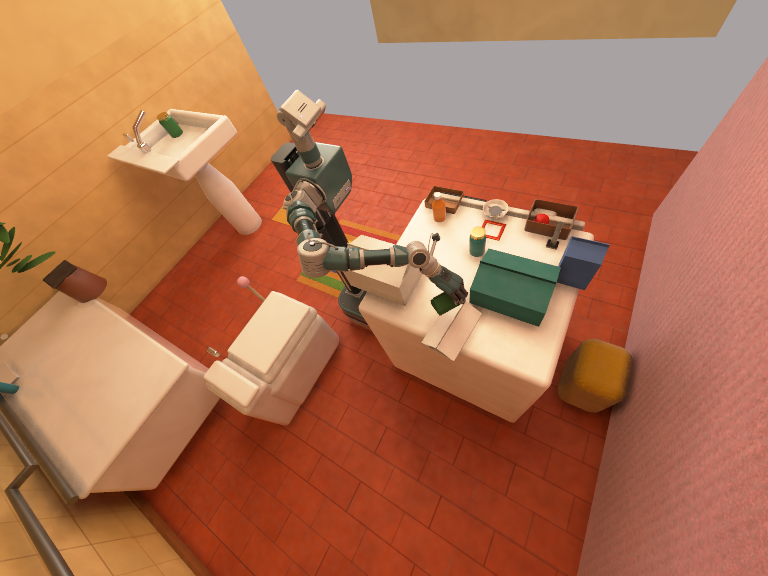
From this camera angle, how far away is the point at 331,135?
3.611 metres

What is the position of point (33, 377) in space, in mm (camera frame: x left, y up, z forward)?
(2188, -559, 1919)

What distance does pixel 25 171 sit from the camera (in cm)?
201.8

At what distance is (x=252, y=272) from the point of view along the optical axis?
275.2 centimetres

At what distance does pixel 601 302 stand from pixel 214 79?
365.0 centimetres

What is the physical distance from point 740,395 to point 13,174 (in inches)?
142.35

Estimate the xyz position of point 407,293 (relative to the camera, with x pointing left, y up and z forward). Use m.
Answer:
(-0.095, -0.022, 1.246)

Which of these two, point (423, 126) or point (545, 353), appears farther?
point (423, 126)

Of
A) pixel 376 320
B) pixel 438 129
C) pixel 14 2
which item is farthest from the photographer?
pixel 438 129

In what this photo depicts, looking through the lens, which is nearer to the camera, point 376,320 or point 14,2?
point 376,320

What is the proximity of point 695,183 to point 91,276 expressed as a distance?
3.648 m

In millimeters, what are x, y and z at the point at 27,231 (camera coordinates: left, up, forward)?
(2447, 388, 2110)

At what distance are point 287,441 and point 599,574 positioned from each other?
160.8 cm

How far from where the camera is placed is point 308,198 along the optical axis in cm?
116.9

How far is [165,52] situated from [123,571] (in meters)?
3.386

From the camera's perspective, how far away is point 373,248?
4.065 feet

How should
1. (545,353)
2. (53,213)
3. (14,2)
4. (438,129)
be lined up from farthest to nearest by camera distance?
(438,129), (53,213), (14,2), (545,353)

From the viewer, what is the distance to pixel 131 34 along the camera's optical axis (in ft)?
7.367

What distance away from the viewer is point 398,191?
9.432 feet

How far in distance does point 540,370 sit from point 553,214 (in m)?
0.685

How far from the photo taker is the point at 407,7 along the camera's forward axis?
406.0cm

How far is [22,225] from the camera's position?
6.829 feet

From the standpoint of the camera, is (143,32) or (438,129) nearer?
(143,32)
